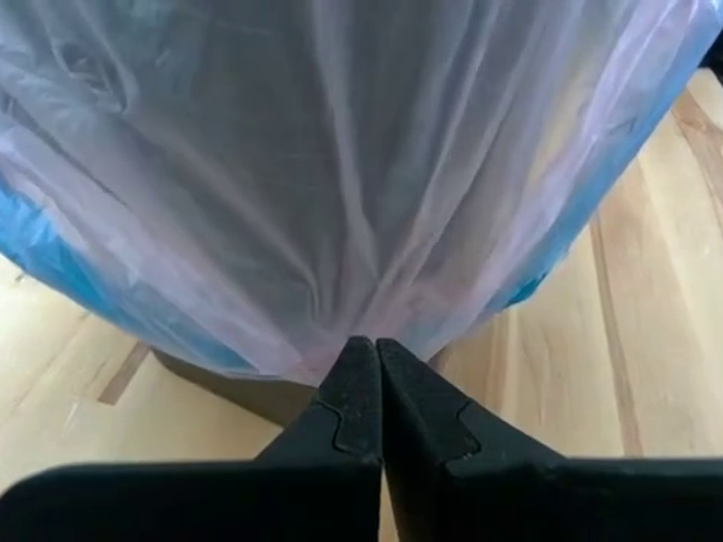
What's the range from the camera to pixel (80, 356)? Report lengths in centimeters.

about 24.3 centimeters

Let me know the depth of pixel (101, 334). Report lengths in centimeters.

about 25.4 centimeters

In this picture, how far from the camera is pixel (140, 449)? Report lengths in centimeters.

about 20.8 centimeters

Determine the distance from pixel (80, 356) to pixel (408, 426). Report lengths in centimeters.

about 22.9 centimeters

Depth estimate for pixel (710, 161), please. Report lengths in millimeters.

about 379 millimeters

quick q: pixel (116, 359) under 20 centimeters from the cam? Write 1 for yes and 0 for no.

0

